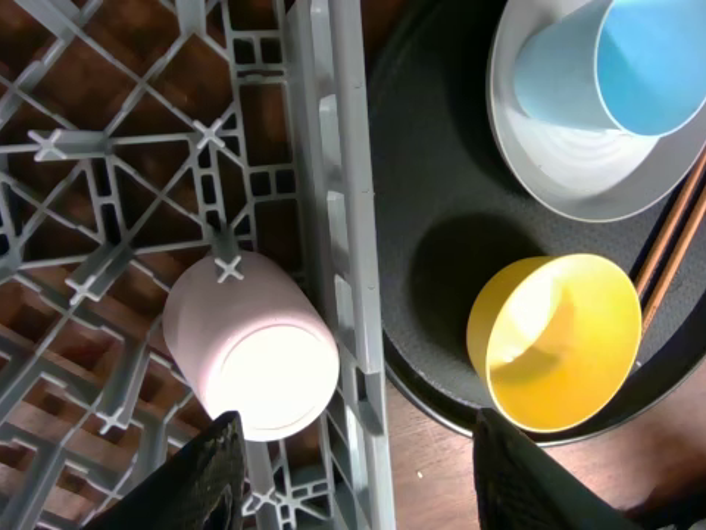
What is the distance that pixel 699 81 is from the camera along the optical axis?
0.237 m

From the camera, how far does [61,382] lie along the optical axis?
25.1cm

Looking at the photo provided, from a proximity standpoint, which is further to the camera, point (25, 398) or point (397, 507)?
point (397, 507)

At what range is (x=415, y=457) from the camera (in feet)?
1.149

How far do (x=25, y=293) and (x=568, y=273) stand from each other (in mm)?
326

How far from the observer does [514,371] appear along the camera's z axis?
34.7 centimetres

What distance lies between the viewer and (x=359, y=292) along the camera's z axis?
7.85 inches

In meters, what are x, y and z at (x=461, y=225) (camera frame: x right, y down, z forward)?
(0.071, -0.026, 0.314)

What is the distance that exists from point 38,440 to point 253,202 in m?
0.173

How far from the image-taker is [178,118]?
24.6 cm

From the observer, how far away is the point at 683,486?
1.475 ft

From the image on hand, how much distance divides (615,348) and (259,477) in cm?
25.1

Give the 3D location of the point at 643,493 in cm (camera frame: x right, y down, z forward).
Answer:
(27.1, 21.4, 43.5)

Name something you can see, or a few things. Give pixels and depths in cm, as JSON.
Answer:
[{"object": "pink cup", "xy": [256, 354], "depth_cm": 18.3}]

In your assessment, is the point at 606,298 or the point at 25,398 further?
the point at 606,298

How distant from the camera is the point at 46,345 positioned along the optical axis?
0.809 feet

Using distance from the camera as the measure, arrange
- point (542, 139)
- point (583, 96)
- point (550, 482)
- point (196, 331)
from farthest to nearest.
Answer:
point (542, 139)
point (583, 96)
point (196, 331)
point (550, 482)

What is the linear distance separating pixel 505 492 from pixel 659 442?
1.478 ft
